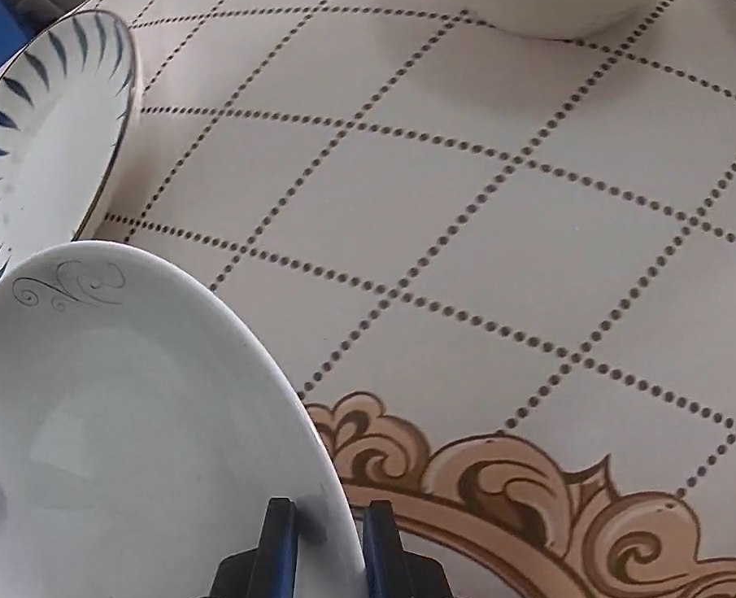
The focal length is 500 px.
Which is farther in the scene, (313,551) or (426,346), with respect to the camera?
(426,346)

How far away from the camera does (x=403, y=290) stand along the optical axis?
0.552 ft

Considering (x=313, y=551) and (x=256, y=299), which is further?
(x=256, y=299)

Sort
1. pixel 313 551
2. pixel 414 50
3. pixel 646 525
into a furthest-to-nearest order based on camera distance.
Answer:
1. pixel 414 50
2. pixel 646 525
3. pixel 313 551

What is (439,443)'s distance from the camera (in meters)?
0.157

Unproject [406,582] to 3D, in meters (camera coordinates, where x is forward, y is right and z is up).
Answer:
(0.080, 0.008, -0.050)

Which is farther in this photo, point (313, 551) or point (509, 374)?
point (509, 374)

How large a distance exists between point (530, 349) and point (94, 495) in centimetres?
15.9

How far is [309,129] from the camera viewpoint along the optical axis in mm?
189

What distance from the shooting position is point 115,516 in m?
0.147

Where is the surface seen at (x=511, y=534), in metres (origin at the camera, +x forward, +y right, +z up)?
(0.144, 0.048, -0.074)

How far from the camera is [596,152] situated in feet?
0.503

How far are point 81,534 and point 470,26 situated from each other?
246 mm

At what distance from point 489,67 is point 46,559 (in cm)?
26.0

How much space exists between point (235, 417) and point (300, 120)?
0.403 feet

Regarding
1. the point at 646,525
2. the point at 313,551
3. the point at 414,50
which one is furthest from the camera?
the point at 414,50

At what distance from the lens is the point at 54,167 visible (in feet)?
0.804

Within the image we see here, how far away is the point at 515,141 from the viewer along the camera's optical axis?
0.534 ft

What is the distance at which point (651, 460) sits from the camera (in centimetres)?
13.4

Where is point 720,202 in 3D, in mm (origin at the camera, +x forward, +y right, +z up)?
(137, 119, 38)

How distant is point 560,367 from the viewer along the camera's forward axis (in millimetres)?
148

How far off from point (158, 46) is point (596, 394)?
25.9 centimetres

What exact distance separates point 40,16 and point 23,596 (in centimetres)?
104.5
